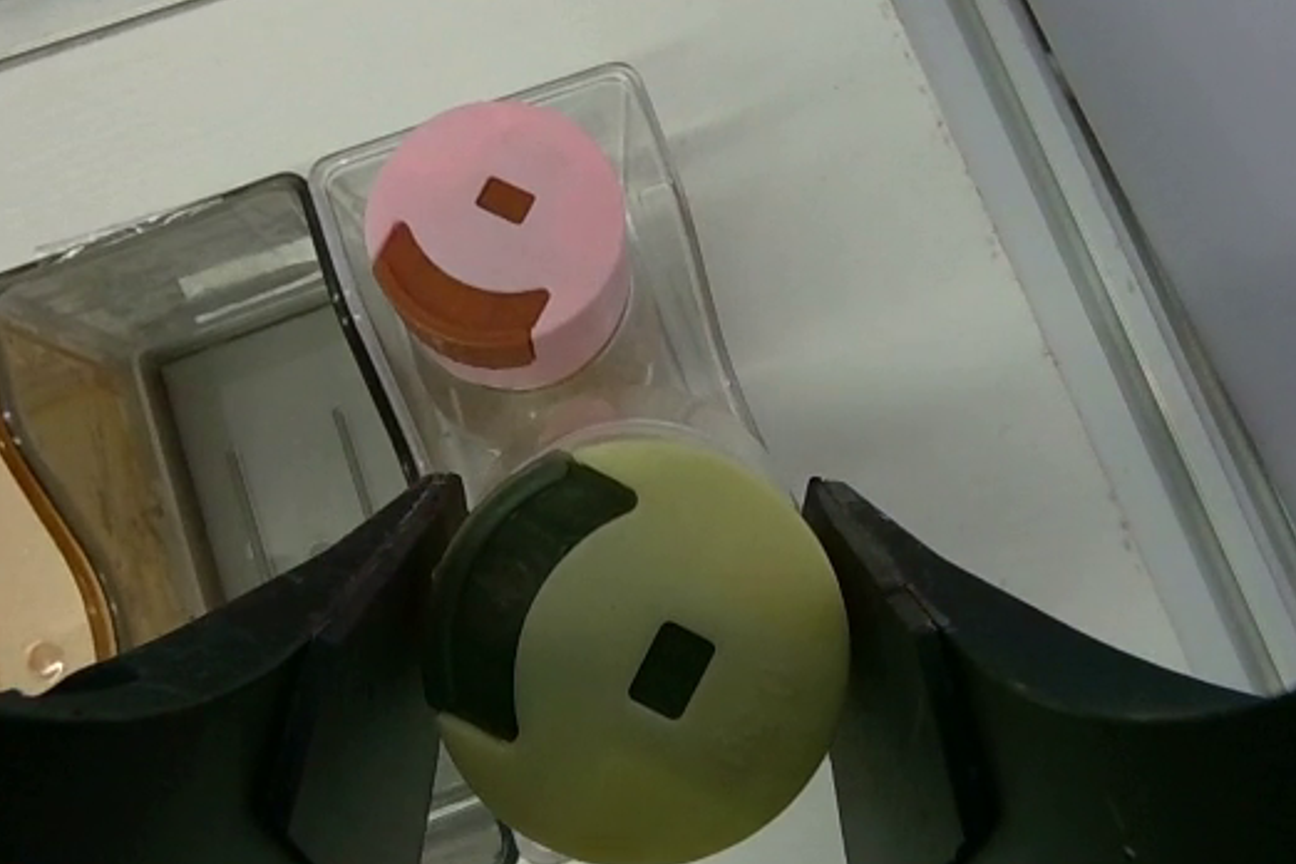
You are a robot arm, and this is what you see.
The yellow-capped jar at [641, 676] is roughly 46mm across.
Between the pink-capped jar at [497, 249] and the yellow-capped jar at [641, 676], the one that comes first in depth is the yellow-capped jar.
